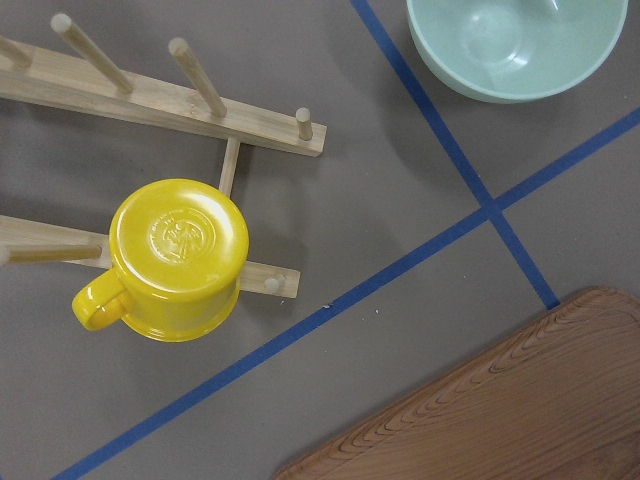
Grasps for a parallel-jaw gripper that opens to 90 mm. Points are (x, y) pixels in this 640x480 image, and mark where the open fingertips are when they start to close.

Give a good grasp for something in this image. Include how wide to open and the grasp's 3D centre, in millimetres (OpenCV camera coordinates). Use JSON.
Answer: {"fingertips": [[103, 230], [246, 307]], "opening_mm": 86, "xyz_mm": [-77, 14, 246]}

